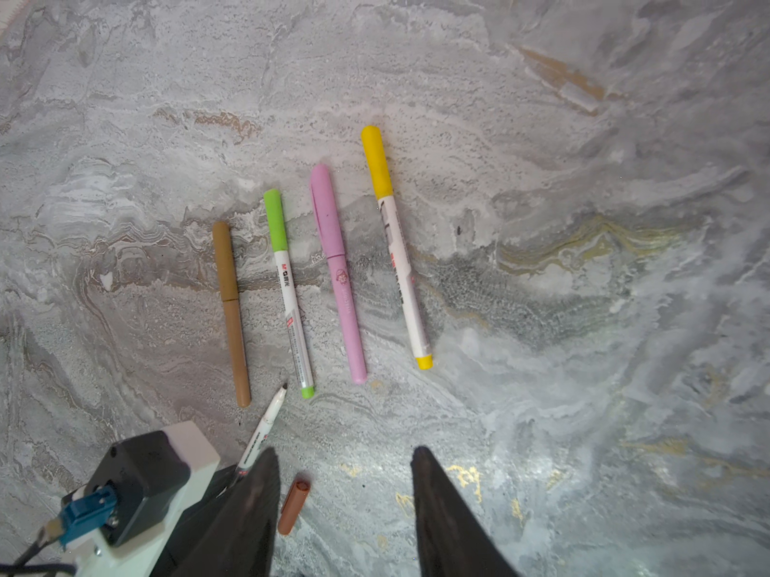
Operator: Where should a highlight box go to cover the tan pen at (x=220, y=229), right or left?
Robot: left
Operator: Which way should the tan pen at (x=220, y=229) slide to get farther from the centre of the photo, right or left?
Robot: left
